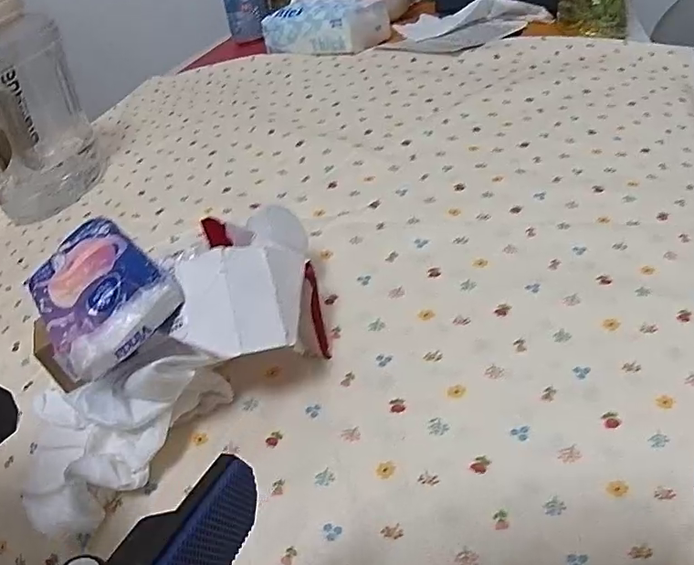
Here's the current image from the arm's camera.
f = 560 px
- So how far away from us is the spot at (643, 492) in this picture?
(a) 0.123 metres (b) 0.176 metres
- b
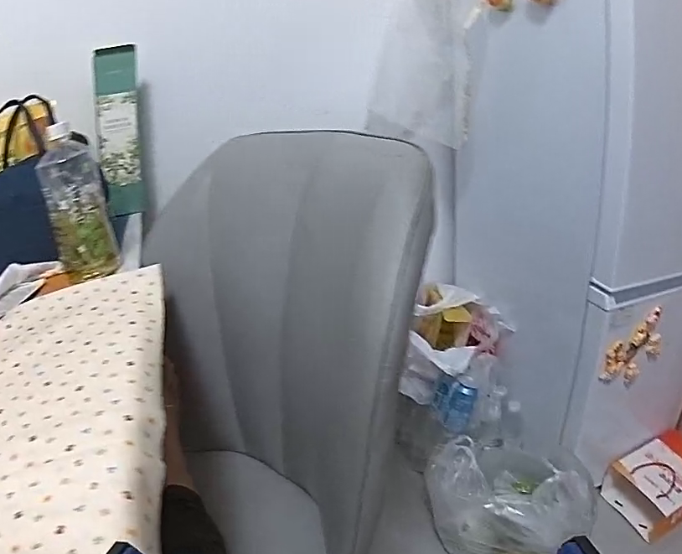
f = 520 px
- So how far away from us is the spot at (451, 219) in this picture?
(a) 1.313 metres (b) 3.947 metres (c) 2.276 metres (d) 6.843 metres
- a
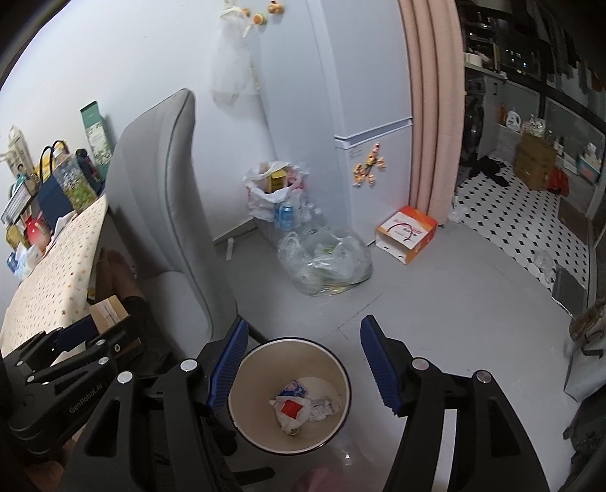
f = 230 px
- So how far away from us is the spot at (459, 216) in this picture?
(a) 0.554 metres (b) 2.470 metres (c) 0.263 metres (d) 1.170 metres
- d
